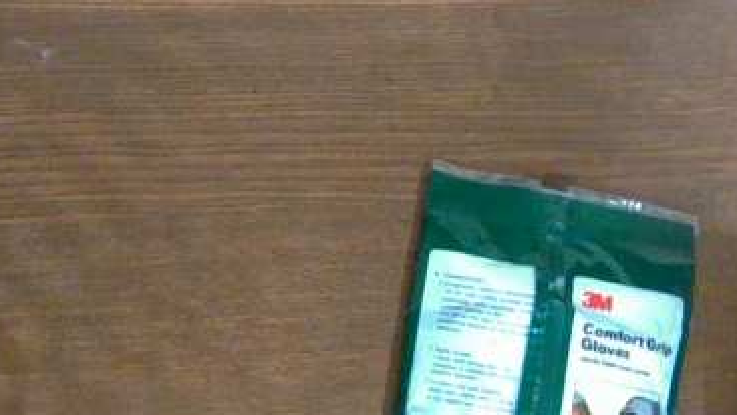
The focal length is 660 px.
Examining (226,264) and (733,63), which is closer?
(226,264)

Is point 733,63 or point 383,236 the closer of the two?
point 383,236

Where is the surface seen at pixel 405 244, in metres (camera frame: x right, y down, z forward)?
(0.018, 0.019, 0.327)

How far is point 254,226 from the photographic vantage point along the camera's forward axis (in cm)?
31.9

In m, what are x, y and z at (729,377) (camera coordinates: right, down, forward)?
(0.184, 0.087, 0.334)

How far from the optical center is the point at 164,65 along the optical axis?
0.33m

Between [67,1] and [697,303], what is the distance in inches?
14.03

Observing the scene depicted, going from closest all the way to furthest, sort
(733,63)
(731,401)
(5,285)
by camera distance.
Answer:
(5,285) < (731,401) < (733,63)

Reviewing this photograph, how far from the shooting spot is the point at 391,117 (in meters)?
0.34

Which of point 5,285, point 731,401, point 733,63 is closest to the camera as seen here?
point 5,285

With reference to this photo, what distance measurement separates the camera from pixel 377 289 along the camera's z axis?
32.0 centimetres

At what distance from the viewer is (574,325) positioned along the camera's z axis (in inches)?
12.29

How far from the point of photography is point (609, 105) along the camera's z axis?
0.36m

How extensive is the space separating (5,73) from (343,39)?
6.66 inches

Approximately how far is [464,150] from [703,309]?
14.8 cm

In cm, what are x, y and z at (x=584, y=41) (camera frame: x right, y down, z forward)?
(11.6, -8.8, 36.5)

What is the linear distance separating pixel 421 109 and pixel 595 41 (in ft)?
0.34

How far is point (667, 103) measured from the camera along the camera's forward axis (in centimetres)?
36.3

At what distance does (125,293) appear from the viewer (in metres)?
0.30

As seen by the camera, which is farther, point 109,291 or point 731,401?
point 731,401

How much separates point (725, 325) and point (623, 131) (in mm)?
113

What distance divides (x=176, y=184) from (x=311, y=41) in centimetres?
10.1

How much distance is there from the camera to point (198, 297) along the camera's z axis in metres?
0.31
